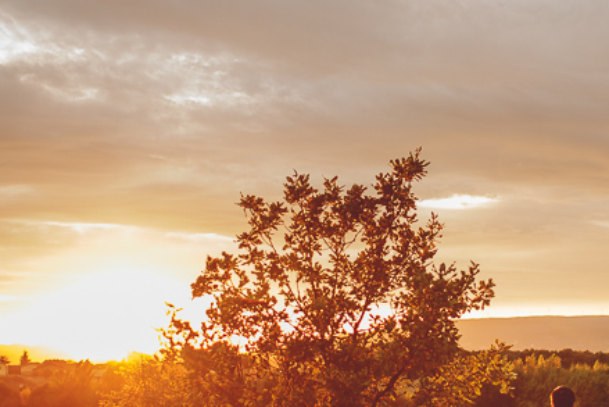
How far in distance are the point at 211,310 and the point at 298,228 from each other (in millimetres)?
902

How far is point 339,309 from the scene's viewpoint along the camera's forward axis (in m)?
5.54

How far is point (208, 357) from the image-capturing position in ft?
18.2

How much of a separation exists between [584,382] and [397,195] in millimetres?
21880

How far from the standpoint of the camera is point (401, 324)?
5.37m

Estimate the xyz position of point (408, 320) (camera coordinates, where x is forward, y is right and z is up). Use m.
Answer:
(5.34, 0.78, -0.87)

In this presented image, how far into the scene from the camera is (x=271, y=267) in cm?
575

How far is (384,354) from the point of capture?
5.19 metres

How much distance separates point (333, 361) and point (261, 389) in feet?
2.11

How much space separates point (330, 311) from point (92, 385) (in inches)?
396

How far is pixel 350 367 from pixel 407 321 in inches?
20.8

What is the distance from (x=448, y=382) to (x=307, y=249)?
1.50m

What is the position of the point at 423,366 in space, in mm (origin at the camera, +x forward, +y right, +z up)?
(5211, 876, -1188)

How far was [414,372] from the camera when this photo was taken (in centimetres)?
527

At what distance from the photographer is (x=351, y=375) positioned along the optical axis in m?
5.19

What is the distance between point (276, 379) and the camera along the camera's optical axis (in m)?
5.54

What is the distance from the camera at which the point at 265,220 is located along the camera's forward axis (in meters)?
5.84

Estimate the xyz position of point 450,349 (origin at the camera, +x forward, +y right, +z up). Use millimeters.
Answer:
(5213, 1071, -1074)
